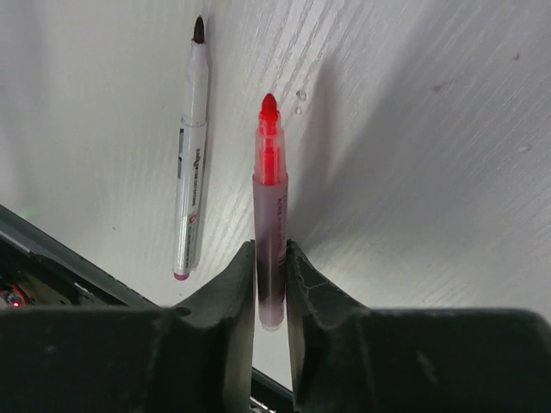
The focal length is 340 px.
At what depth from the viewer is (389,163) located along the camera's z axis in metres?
0.110

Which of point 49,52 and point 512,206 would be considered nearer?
point 512,206

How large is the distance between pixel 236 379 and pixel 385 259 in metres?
0.086

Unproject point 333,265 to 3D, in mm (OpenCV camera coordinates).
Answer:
(25, 25, 146)

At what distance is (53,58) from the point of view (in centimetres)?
14.2

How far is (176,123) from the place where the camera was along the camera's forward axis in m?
0.135

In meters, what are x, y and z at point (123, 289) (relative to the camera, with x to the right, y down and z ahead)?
(-0.118, 0.064, 0.259)

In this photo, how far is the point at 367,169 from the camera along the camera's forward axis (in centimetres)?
11.4

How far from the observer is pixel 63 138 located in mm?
172

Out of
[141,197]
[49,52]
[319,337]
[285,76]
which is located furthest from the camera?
[141,197]

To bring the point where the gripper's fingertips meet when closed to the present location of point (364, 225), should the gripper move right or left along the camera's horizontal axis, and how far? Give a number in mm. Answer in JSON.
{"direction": "right", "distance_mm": 36}

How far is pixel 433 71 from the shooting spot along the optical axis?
9.0cm

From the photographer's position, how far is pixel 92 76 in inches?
5.46

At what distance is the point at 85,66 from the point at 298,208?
105mm

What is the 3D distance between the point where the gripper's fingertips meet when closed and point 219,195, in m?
0.032

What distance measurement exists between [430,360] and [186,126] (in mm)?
115

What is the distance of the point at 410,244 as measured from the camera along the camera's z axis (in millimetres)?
124

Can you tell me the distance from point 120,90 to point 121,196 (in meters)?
0.063

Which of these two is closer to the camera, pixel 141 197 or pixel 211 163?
pixel 211 163

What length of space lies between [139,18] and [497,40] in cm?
10.9

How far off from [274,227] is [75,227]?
0.171 metres

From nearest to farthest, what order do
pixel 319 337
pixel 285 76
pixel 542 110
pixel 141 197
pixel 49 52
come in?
1. pixel 319 337
2. pixel 542 110
3. pixel 285 76
4. pixel 49 52
5. pixel 141 197

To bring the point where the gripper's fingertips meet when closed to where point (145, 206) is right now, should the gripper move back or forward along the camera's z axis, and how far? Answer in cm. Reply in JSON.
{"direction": "forward", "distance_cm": 2.7}

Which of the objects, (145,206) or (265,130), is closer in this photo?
(265,130)

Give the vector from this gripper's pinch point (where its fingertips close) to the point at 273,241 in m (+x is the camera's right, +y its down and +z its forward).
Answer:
(0.001, -0.005, -0.031)

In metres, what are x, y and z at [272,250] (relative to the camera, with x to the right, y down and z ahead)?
(-0.001, 0.016, 0.121)

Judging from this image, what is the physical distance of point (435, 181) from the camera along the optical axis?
0.351 feet
